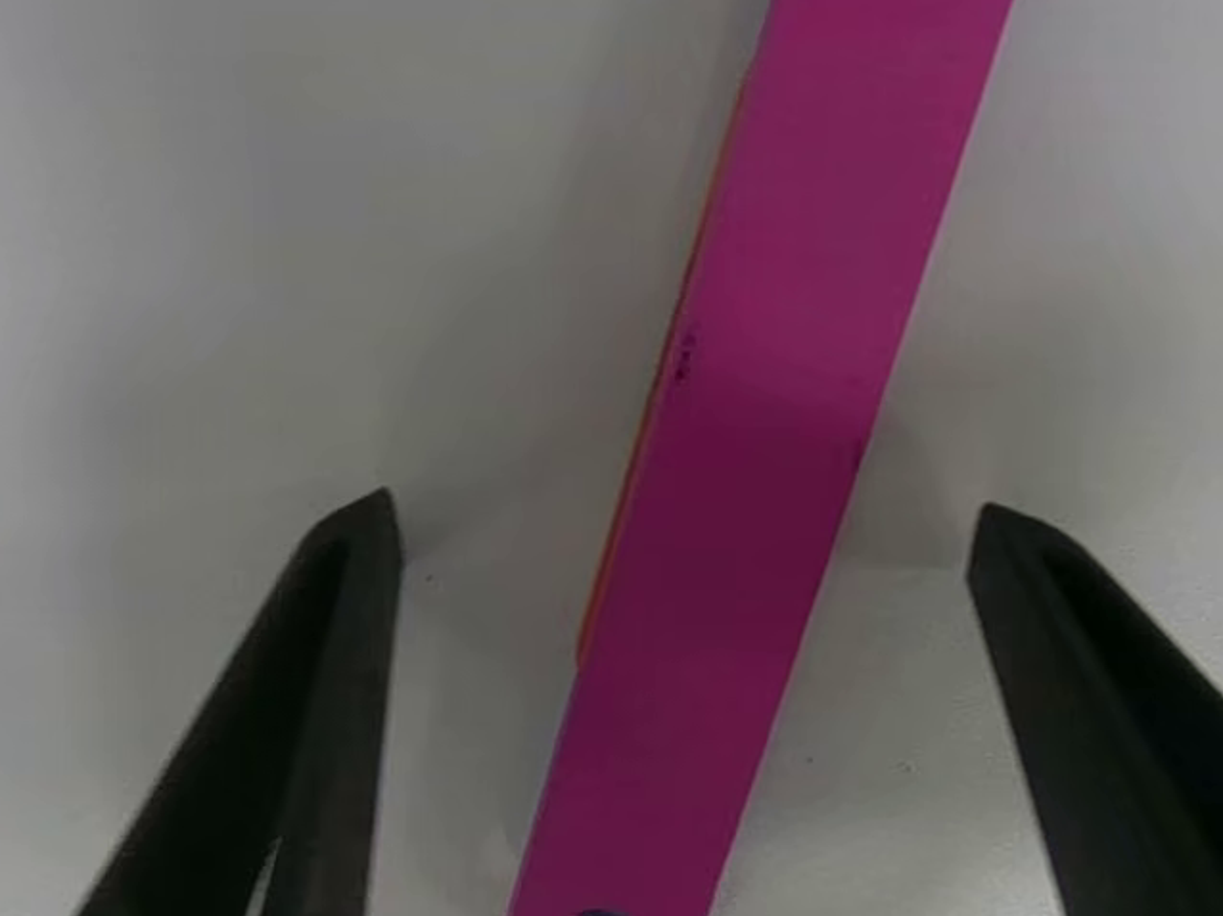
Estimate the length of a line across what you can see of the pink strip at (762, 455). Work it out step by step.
True size ≈ 1.9 cm
Opposite edges: (649, 419), (851, 484)
Size in pixels = √((851 - 649)² + (484 - 419)²) = 212 px
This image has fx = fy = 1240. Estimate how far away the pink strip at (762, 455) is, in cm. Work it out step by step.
Distance = focal length · true size / size in pixels = 1240 · 1.9 / 212 = 11.1 cm
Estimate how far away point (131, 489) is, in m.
0.125
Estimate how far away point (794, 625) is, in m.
0.116
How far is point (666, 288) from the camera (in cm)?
12.2
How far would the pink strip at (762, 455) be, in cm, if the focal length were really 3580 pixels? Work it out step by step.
Distance = focal length · true size / size in pixels = 3580 · 1.9 / 212 = 32.1 cm
